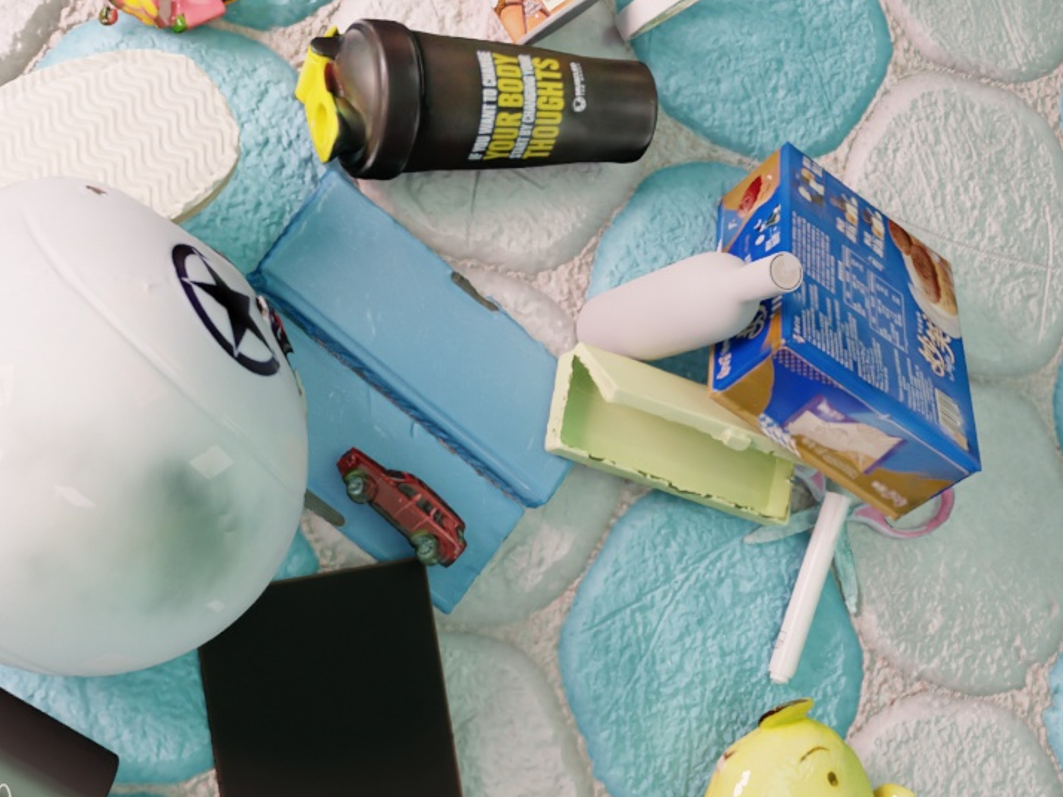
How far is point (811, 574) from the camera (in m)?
0.902
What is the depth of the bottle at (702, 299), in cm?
81.1
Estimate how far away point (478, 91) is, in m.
0.795
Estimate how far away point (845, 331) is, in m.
0.829
